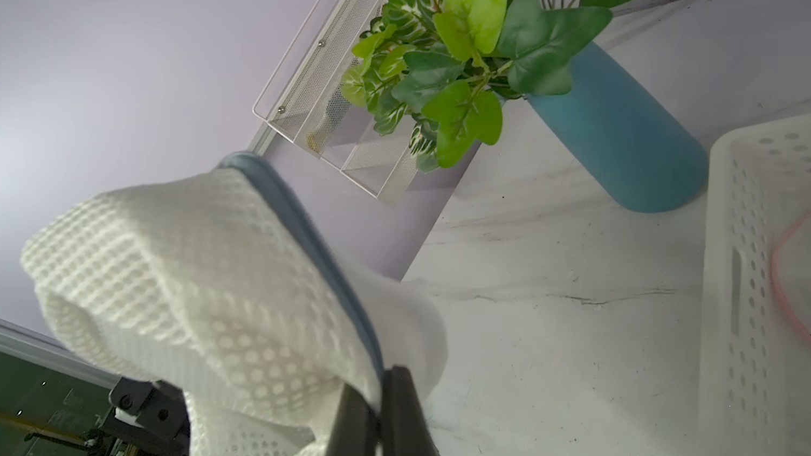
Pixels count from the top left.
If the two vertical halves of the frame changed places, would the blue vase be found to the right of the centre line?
No
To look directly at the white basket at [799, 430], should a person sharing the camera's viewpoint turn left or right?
Right
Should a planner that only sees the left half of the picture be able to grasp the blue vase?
No
